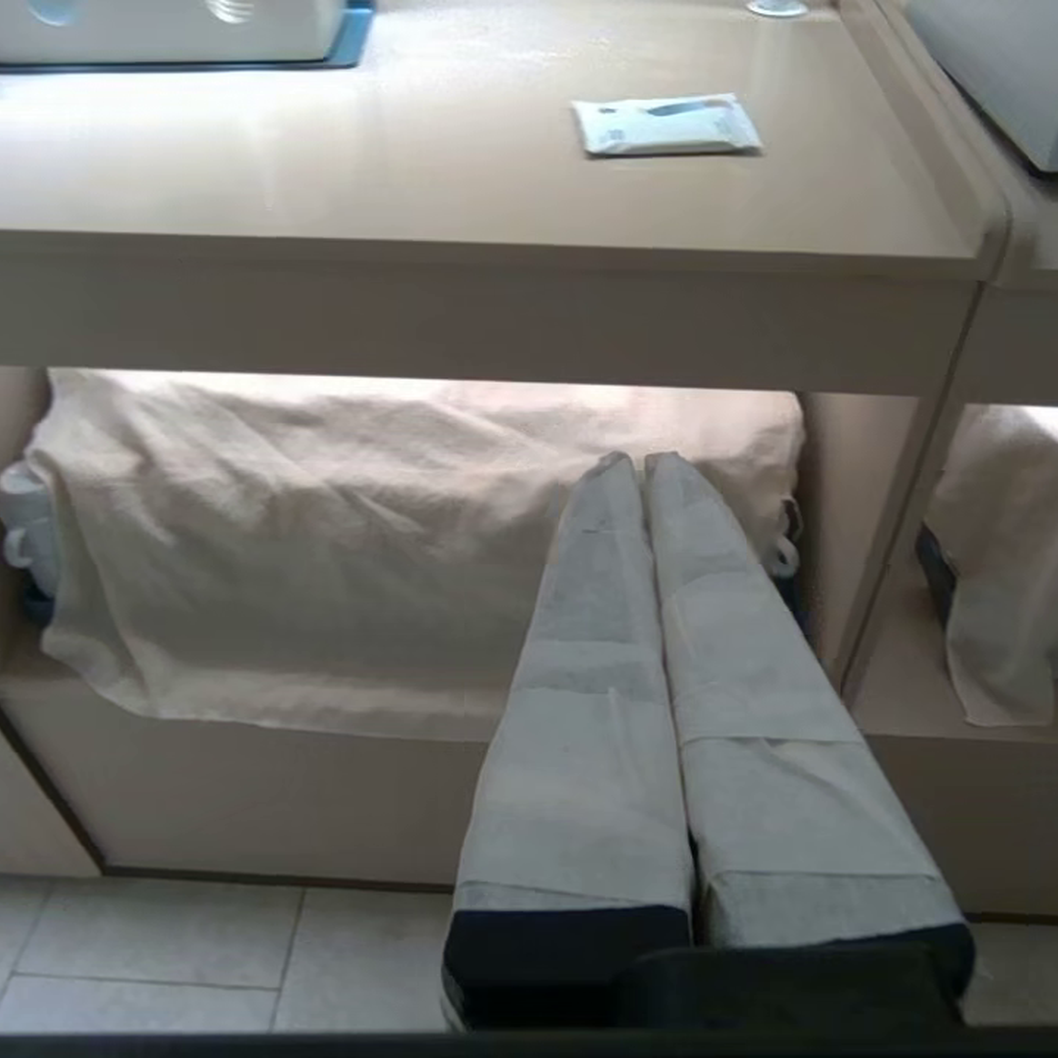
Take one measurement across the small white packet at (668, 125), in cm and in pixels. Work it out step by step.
True span ≈ 12.2 cm
Opposite edges: (580, 129), (750, 122)
Apparent span = √((750 - 580)² + (129 - 122)²) = 170 px
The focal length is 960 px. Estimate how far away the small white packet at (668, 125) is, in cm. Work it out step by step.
Distance from the camera = focal length × true span / apparent span = 960 × 12.2 / 170 = 68.9 cm
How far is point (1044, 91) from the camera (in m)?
0.612
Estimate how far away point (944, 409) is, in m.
0.647
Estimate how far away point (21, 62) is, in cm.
78.7
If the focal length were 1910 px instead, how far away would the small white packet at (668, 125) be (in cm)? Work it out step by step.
Distance from the camera = focal length × true span / apparent span = 1910 × 12.2 / 170 = 137.1 cm
